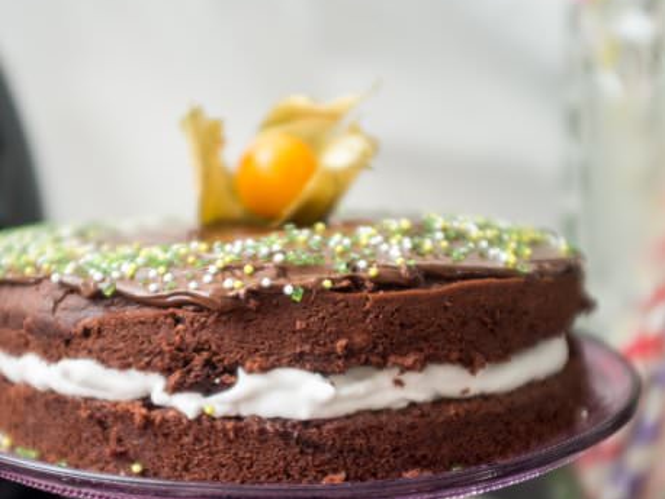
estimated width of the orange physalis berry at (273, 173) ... 2 cm.
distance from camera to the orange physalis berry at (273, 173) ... 38 cm.
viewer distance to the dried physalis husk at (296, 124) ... 40 cm.
